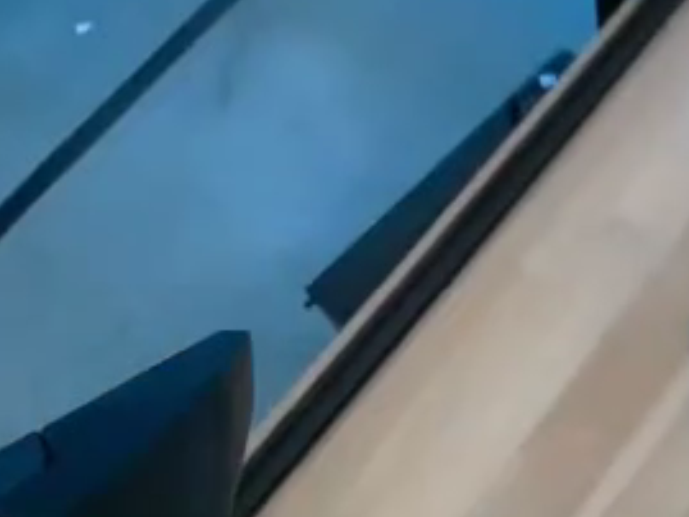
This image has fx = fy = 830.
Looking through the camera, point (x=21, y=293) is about 1.7 m away.
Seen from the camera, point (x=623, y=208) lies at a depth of 0.5 m.
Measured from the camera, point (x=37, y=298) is 1.7 m away.
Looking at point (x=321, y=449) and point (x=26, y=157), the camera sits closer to point (x=321, y=449).
